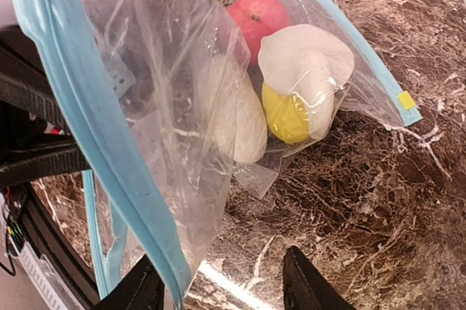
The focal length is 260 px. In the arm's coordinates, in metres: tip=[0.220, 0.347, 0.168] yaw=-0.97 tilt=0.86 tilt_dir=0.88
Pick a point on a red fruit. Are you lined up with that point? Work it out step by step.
Red fruit: at (254, 18)
Going straight down, the gripper lands at: (274, 237)
Offset right in the picture ≈ 0.004 m
Offset up in the picture ≈ 0.197 m
Picture right, in the arm's axes = (cos(yaw), sin(yaw)) = (cos(-0.97), sin(-0.97)) = (0.565, -0.825)
Picture up, in the arm's axes = (-sin(yaw), cos(yaw)) = (0.825, 0.565)
Move = offset right · picture right + offset up · picture up = 0.004 · (0.565, -0.825) + 0.197 · (0.825, 0.565) = (0.165, 0.108) m
Target = tip + move = (0.220, 0.347) + (0.165, 0.108) = (0.385, 0.455) m
Distance to move = √(0.165² + 0.108²) = 0.197 m
Lined up (within 0.02 m)? 0.197 ≥ 0.02, so no
